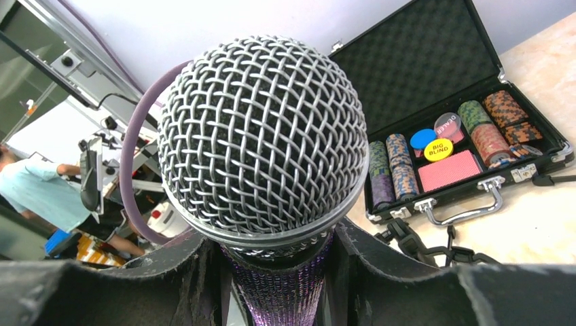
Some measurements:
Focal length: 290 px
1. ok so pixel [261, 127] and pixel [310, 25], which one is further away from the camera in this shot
pixel [310, 25]
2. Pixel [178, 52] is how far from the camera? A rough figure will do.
705 mm
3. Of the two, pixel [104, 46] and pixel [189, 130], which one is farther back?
pixel [104, 46]
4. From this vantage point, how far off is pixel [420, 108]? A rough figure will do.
613 mm
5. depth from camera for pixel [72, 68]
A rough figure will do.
698 mm
